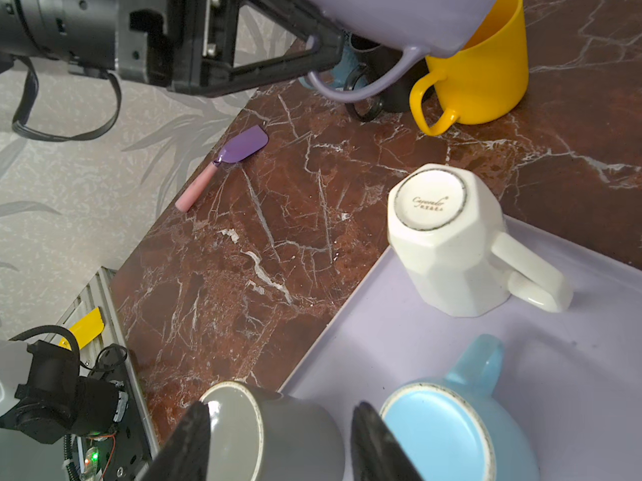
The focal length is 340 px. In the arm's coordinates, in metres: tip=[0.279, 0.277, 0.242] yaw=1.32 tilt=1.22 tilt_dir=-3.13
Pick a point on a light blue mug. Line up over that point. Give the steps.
Light blue mug: pixel (464, 442)
Going straight down, the gripper lands at: (452, 470)
Gap right in the image ~ 0.029 m
Gap up in the image ~ 0.004 m
Image right, in the arm's axes = (cos(yaw), sin(yaw)) = (cos(1.32), sin(1.32)) = (0.248, 0.969)
Image up, in the arm's axes = (-sin(yaw), cos(yaw)) = (-0.969, 0.248)
Move = gap right * image right + gap up * image up = 0.029 * (0.248, 0.969) + 0.004 * (-0.969, 0.248) = (0.003, 0.029) m
New position = tip + move = (0.279, 0.277) + (0.003, 0.029) = (0.282, 0.306) m
Distance to move = sqrt(0.003**2 + 0.029**2) = 0.029 m
Lined up before the move (within 0.02 m)? 0.029 >= 0.02, so no
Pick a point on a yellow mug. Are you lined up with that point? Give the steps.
Yellow mug: pixel (480, 79)
Going straight down, the gripper lands at: (452, 470)
Gap right in the image ~ 0.124 m
Gap up in the image ~ 0.269 m
Image right, in the arm's axes = (cos(yaw), sin(yaw)) = (cos(1.32), sin(1.32)) = (0.248, 0.969)
Image up, in the arm's axes = (-sin(yaw), cos(yaw)) = (-0.969, 0.248)
Move = gap right * image right + gap up * image up = 0.124 * (0.248, 0.969) + 0.269 * (-0.969, 0.248) = (-0.230, 0.187) m
New position = tip + move = (0.279, 0.277) + (-0.230, 0.187) = (0.049, 0.464) m
Distance to move = sqrt((-0.230)**2 + 0.187**2) = 0.296 m
Lined up (within 0.02 m)? 0.296 >= 0.02, so no
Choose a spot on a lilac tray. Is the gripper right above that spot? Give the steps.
Lilac tray: pixel (635, 386)
Going straight down, the gripper lands at: (452, 470)
Gap right in the image ~ 0.121 m
Gap up in the image ~ 0.036 m
Image right, in the arm's axes = (cos(yaw), sin(yaw)) = (cos(1.32), sin(1.32)) = (0.248, 0.969)
Image up, in the arm's axes = (-sin(yaw), cos(yaw)) = (-0.969, 0.248)
Move = gap right * image right + gap up * image up = 0.121 * (0.248, 0.969) + 0.036 * (-0.969, 0.248) = (-0.005, 0.126) m
New position = tip + move = (0.279, 0.277) + (-0.005, 0.126) = (0.274, 0.403) m
Distance to move = sqrt((-0.005)**2 + 0.126**2) = 0.126 m
Lined up (within 0.02 m)? 0.126 >= 0.02, so no
